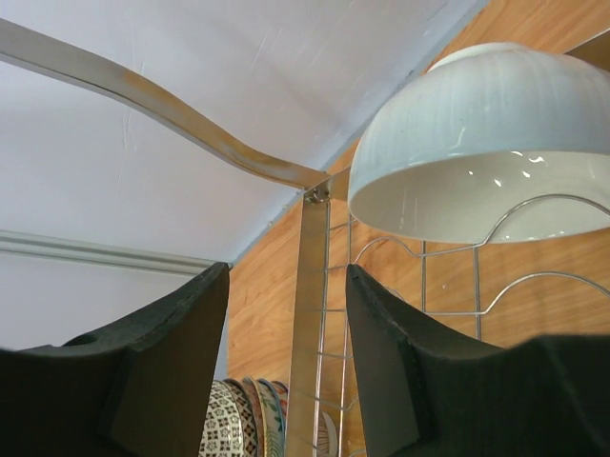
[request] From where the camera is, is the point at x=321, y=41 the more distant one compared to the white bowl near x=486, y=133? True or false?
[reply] true
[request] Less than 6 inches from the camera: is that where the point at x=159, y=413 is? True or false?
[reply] true
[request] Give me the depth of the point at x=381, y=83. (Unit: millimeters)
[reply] 403
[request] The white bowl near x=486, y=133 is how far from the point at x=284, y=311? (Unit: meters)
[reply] 0.436
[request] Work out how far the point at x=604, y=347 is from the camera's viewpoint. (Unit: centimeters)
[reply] 3.4
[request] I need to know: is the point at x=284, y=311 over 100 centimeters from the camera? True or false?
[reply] false
